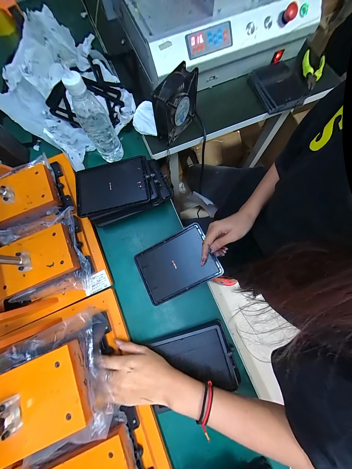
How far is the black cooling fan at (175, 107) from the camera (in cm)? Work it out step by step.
Edges: (179, 64), (173, 142)
Real size across the line of sight ≈ 18.8 cm
Apparent size = √((179 − 173)² + (142 − 64)²) = 78 px
Focal length ≈ 160 px
Depth = focal length × real size / apparent size = 160 × 18.8 / 78 = 38.6 cm
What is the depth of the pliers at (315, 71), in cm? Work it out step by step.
Edges: (308, 48), (310, 89)
Real size across the line of sight ≈ 11.7 cm
Apparent size = √((310 − 308)² + (89 − 48)²) = 41 px
Depth = focal length × real size / apparent size = 160 × 11.7 / 41 = 45.7 cm
